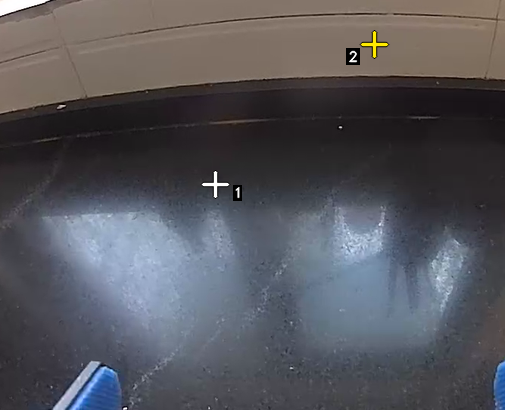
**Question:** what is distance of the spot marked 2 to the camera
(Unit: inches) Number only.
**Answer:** 16.3

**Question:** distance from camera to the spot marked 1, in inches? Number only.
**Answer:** 17.0

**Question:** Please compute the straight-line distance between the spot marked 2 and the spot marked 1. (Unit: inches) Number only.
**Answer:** 7.8

